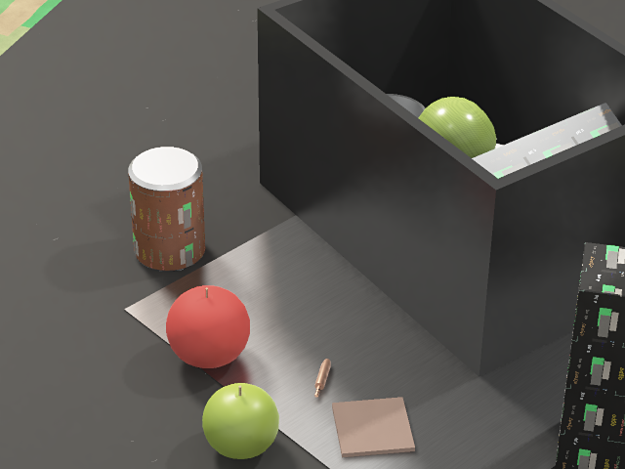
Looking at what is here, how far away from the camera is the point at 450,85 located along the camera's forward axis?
192.2 cm

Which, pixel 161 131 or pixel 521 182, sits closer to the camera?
pixel 521 182

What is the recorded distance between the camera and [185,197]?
1677 millimetres

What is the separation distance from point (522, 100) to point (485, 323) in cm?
34.3

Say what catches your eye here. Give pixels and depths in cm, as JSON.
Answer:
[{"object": "tile", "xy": [372, 427], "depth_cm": 154.3}, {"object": "can", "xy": [167, 208], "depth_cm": 167.7}]

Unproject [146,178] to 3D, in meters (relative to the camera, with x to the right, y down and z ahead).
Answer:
(-0.164, -0.056, 1.673)

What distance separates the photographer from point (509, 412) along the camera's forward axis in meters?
1.567

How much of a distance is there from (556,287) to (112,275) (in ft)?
1.487

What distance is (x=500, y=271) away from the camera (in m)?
1.538

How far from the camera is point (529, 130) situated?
1825mm

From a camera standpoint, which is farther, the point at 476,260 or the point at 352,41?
the point at 352,41

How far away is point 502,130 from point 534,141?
247mm

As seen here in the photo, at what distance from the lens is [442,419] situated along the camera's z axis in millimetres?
1559

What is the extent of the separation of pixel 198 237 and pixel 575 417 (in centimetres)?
45.8

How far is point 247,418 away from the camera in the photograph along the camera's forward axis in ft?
4.858

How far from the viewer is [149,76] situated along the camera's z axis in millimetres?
2027

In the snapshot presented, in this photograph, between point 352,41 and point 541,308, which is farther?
point 352,41

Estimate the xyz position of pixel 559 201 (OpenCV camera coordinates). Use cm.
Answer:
(22.4, -3.0, 153.5)
